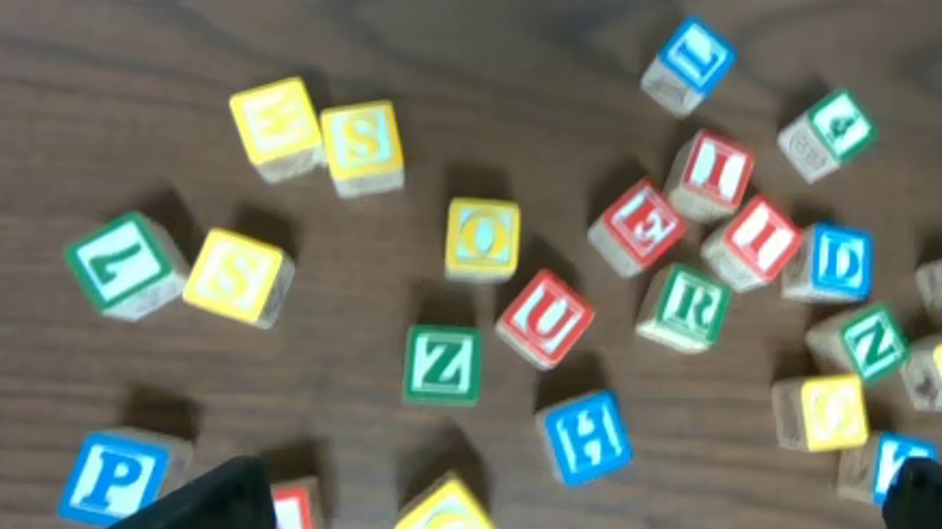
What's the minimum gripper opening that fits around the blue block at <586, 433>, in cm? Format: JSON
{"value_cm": 3.0}
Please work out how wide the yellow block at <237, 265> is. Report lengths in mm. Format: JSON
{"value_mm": 30}
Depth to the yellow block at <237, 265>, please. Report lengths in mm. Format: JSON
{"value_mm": 274}
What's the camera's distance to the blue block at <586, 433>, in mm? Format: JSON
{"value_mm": 289}
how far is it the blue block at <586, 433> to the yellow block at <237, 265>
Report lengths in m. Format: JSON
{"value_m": 0.155}
